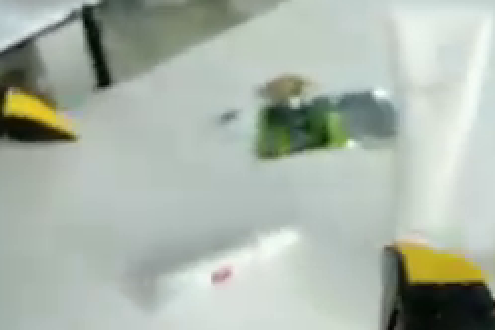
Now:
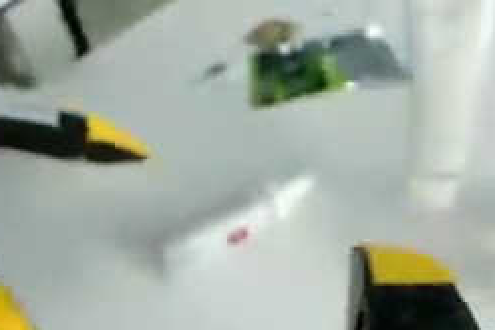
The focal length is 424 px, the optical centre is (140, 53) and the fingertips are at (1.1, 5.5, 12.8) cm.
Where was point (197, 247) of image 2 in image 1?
[182, 283]
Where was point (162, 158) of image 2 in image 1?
[166, 198]
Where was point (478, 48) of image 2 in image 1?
[460, 123]
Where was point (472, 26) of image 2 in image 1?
[455, 103]
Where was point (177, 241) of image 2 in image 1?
[164, 276]
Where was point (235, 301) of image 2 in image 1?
out of view
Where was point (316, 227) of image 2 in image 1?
[299, 274]
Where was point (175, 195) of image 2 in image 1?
[173, 234]
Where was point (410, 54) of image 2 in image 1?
[398, 124]
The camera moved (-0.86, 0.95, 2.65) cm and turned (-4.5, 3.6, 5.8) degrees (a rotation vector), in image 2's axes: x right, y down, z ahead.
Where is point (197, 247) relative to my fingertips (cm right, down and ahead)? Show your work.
Match in image 1: (182, 283)
Lens distortion: too large to triangulate
Estimated depth ≈ 24.9 cm
Right of the camera ≈ 3.6 cm
Down from the camera ≈ 12.4 cm
From the fingertips = (right, down, depth) - fingertips = (3.6, 12.4, 24.9) - (1.1, 5.5, 12.8) = (2.5, 6.9, 12.1) cm
Between the fingers? no
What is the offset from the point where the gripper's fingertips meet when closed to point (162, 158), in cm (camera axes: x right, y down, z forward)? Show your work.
Match in image 1: (166, 198)
Lens distortion: too large to triangulate
Estimated depth ≈ 37.1 cm
Right of the camera ≈ 1.9 cm
Down from the camera ≈ 9.4 cm
From the fingertips = (right, down, depth) - fingertips = (1.9, 9.4, 37.1) - (1.1, 5.5, 12.8) = (0.8, 3.9, 24.3) cm
Between the fingers? no
